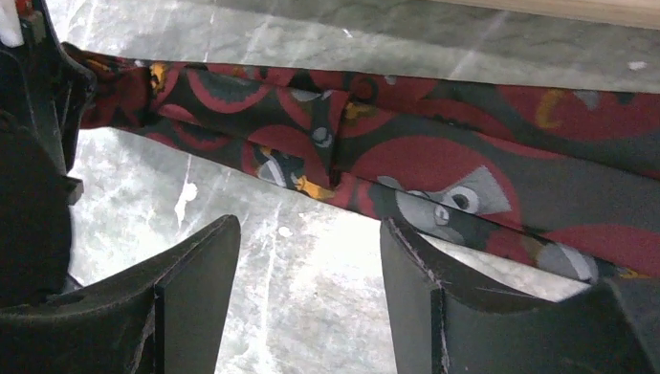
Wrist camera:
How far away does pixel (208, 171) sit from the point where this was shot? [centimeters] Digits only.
25.9

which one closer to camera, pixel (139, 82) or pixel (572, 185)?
pixel (572, 185)

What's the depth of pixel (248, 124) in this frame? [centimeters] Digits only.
21.8

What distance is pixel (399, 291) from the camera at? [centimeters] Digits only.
11.3

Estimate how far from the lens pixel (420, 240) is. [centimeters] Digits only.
11.5

